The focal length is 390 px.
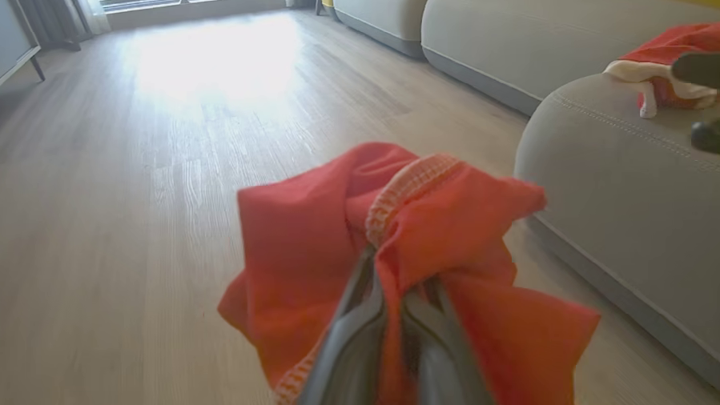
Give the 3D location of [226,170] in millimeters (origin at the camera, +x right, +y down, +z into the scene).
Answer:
(-403, -96, 1241)

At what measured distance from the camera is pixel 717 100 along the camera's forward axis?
18.72 inches

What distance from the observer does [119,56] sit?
8.243 ft

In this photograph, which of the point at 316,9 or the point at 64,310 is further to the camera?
the point at 316,9

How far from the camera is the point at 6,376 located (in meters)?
0.725

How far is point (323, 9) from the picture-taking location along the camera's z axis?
323.5cm

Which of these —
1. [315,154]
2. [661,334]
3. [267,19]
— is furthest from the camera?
[267,19]

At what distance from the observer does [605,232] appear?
0.581m

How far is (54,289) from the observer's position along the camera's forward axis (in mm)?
893

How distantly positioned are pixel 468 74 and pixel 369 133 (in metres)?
0.519

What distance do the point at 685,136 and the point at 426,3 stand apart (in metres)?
1.576

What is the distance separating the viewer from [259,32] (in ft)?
9.033

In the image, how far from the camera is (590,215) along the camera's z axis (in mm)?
599

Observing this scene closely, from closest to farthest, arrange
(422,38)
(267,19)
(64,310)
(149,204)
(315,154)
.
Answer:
(64,310) → (149,204) → (315,154) → (422,38) → (267,19)

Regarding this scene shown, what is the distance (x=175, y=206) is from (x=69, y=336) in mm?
406

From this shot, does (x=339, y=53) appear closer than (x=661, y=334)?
No

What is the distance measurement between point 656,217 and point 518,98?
91.6 centimetres

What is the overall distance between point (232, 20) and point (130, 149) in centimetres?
217.7

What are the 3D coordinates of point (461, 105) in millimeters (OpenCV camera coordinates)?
(390, -377, 1483)

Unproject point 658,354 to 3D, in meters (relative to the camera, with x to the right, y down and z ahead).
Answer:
(0.494, 0.254, 0.587)

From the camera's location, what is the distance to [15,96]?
2.045 m

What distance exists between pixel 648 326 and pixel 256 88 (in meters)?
1.712

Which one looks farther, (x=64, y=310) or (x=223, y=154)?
(x=223, y=154)
